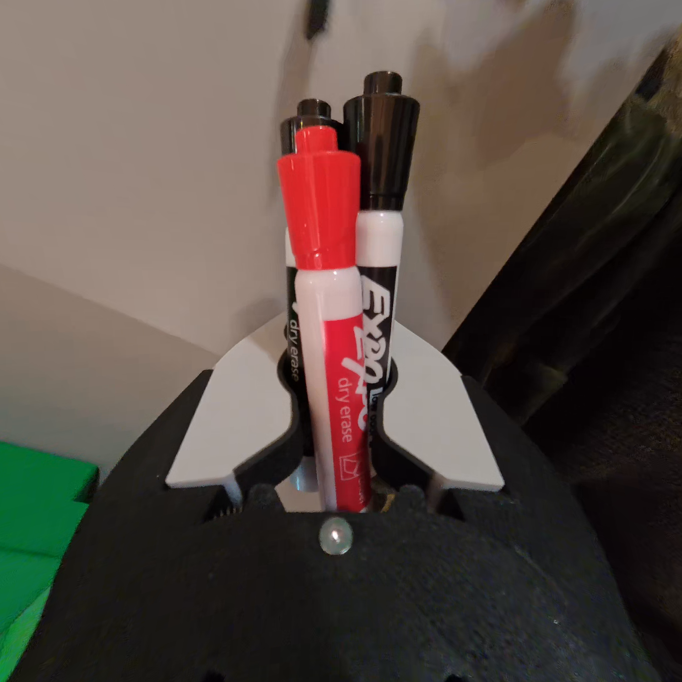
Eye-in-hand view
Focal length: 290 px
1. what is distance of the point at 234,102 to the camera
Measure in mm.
113 mm.
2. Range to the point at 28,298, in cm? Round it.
13 cm.
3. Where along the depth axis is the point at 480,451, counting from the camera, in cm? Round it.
7 cm.
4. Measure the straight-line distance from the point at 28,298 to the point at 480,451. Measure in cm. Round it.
18 cm.
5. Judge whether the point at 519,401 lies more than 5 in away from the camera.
Yep.
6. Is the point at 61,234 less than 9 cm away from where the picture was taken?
Nope.
